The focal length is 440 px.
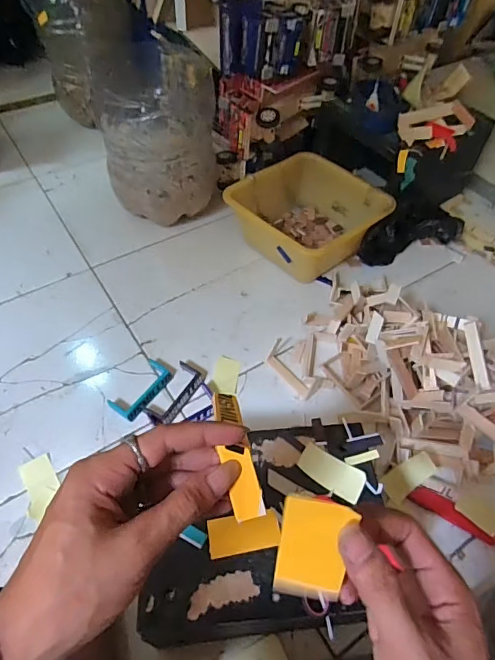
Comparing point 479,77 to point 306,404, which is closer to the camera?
point 306,404

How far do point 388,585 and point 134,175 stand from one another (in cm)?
85.2

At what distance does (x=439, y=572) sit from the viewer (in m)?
0.249

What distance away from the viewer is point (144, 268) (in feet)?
3.057

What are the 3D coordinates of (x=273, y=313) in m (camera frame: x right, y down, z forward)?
(0.050, -0.032, 0.849)

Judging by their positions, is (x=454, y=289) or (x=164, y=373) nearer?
(x=164, y=373)

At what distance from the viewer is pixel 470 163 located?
994 millimetres

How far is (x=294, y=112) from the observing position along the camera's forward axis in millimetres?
1002

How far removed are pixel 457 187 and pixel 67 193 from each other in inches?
36.25

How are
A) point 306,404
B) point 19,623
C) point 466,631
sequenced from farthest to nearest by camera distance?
1. point 306,404
2. point 466,631
3. point 19,623

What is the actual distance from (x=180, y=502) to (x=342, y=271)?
0.748m

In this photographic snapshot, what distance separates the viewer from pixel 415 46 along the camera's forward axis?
1071 mm

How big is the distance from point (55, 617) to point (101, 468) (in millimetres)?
68

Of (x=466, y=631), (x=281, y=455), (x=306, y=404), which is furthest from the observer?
(x=306, y=404)

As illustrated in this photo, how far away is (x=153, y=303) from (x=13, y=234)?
38.5cm

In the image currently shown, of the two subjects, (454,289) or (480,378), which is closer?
(480,378)

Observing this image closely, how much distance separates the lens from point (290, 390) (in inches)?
29.63

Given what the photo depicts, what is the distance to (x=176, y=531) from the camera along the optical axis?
236mm

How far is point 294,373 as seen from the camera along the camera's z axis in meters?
0.774

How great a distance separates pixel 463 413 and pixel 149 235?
72.0 centimetres

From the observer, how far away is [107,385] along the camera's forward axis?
0.754 m

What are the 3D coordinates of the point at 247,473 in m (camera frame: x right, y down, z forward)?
(0.000, 0.088, 0.271)

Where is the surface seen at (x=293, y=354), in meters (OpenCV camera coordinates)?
(0.082, 0.045, 0.798)
